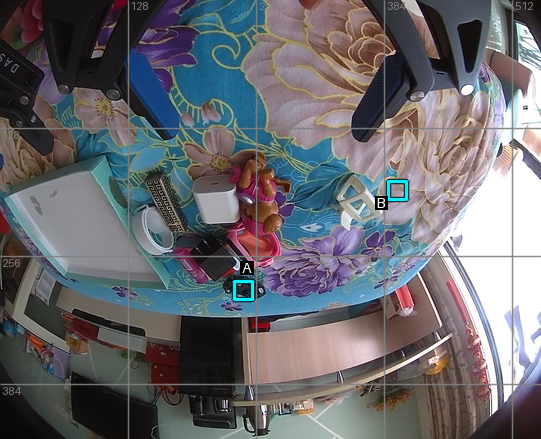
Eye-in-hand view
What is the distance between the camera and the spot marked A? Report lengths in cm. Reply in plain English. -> The depth is 31.9 centimetres.
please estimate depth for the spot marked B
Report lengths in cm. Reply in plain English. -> Maybe 23.1 centimetres.
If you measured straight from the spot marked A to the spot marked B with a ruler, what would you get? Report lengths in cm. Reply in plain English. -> Just about 27.8 centimetres.
